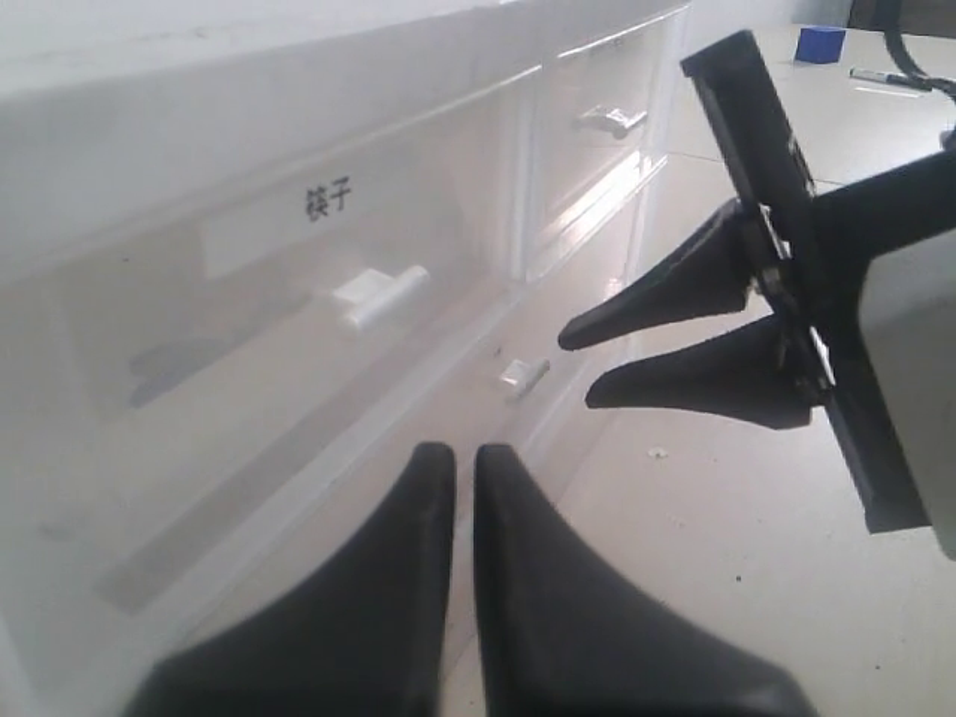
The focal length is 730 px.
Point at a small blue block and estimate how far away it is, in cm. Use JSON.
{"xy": [822, 44], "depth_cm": 136.2}
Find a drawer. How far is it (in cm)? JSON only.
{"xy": [217, 359], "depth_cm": 9.5}
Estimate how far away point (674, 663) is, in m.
0.06
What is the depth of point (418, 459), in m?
0.11
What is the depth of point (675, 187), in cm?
73.5
